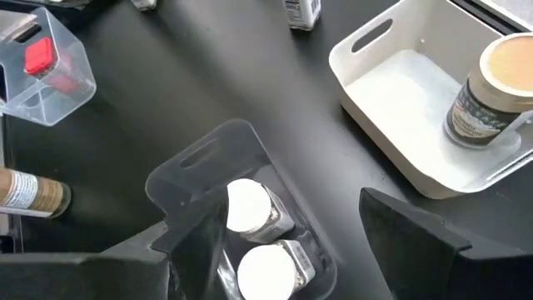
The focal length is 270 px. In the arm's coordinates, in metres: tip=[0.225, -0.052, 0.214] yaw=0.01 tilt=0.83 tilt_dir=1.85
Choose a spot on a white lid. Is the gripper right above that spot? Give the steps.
White lid: pixel (267, 269)
Spot straight below the gripper: (334, 245)
Gap right in the image ≈ -0.042 m
Gap up in the image ≈ -0.027 m
Image right, in the arm's axes = (cos(yaw), sin(yaw)) = (cos(0.01), sin(0.01)) = (1.000, 0.010)
Image up, in the arm's axes = (-sin(yaw), cos(yaw)) = (-0.010, 1.000)
Move = gap right · image right + gap up · image up = -0.042 · (1.000, 0.010) + (-0.027) · (-0.010, 1.000) = (-0.042, -0.027) m
Goal = tip + move = (0.225, -0.052) + (-0.042, -0.027) = (0.183, -0.079) m
Length of the move = √((-0.042)² + (-0.027)²) = 0.050 m
Lined up (within 0.02 m)? 0.050 ≥ 0.02, so no
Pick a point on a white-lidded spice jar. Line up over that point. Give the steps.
White-lidded spice jar: pixel (495, 97)
Spot straight below the gripper: (334, 245)
Gap right in the image ≈ 0.143 m
Gap up in the image ≈ 0.099 m
Image right, in the arm's axes = (cos(yaw), sin(yaw)) = (cos(0.01), sin(0.01)) = (1.000, 0.010)
Image up, in the arm's axes = (-sin(yaw), cos(yaw)) = (-0.010, 1.000)
Move = gap right · image right + gap up · image up = 0.143 · (1.000, 0.010) + 0.099 · (-0.010, 1.000) = (0.142, 0.100) m
Goal = tip + move = (0.225, -0.052) + (0.142, 0.100) = (0.367, 0.048) m
Length of the move = √(0.142² + 0.100²) = 0.174 m
Lined up already (within 0.02 m)? 0.174 ≥ 0.02, so no
